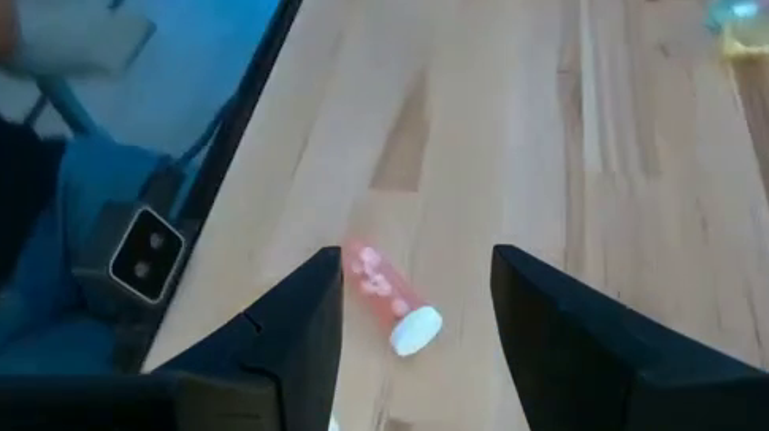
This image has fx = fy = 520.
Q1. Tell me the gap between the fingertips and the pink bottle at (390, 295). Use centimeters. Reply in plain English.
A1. Distance from the fingertips to the pink bottle at (390, 295): 16.9 centimeters.

